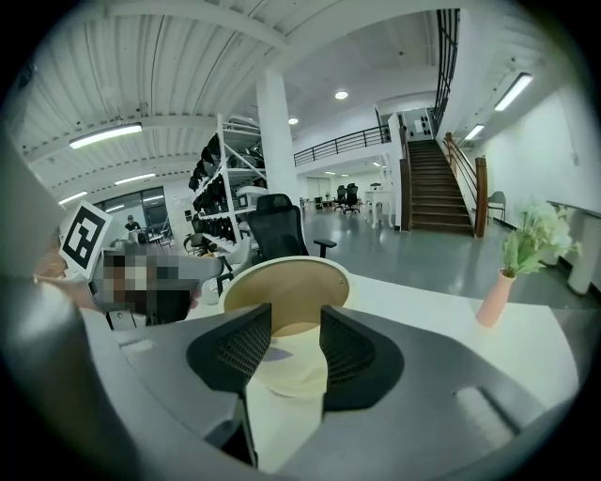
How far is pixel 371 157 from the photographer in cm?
449.7

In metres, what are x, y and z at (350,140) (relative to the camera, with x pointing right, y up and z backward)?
(2.142, 3.941, -5.012)

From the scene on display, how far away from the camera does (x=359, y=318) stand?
7.6cm

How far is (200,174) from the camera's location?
1.705 metres

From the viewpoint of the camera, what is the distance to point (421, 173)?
2.493 m

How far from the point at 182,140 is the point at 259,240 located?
11.505 ft

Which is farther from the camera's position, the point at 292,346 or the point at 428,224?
the point at 428,224

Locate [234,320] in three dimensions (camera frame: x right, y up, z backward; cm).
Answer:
(-3.9, -5.2, -7.5)

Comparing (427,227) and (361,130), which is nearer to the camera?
(427,227)

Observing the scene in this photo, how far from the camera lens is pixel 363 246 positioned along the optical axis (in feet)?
6.678

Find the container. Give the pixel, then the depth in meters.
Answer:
(282, 267), 0.261 meters

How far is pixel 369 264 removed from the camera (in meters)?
1.567

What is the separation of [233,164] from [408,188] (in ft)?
8.758

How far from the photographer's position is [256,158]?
1.350 meters

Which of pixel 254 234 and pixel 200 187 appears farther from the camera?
pixel 200 187

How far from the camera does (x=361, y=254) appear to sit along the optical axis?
6.041ft

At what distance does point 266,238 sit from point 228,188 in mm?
596

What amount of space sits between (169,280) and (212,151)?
1533 mm
